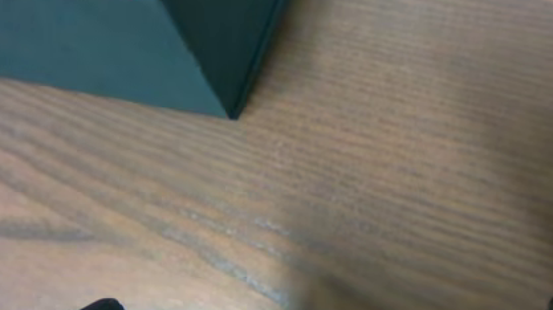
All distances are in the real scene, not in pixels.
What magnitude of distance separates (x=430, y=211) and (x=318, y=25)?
110 mm

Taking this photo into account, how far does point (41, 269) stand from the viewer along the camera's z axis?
189mm

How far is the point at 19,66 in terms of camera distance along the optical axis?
22.1 centimetres

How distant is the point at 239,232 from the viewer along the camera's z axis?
0.178m

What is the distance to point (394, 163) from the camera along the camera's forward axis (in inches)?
6.98

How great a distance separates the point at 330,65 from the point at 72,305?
0.151m

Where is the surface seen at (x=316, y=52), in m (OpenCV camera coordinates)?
(0.020, -0.050, 0.211)

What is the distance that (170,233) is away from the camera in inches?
7.26

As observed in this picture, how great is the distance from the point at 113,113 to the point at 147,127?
0.021 metres

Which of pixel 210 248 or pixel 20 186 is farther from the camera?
pixel 20 186

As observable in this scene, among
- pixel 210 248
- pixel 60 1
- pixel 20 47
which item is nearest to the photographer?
pixel 60 1

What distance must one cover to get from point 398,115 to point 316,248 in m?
0.069

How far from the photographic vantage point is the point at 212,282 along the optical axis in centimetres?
17.1

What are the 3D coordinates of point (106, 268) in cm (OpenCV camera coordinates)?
(-6.9, 4.7, 18.3)

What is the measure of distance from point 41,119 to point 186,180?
0.283 feet

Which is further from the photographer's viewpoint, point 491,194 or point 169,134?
point 169,134

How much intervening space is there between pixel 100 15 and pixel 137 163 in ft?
0.227

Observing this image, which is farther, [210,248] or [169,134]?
[169,134]

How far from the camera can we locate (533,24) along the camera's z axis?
194 mm

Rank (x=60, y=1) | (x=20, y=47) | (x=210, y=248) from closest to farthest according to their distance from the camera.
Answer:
(x=60, y=1), (x=210, y=248), (x=20, y=47)

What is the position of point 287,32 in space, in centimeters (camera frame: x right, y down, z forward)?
(0.6, -6.2, 22.0)

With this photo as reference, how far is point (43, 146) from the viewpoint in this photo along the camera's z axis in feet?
0.715

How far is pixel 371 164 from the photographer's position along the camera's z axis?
7.07 inches
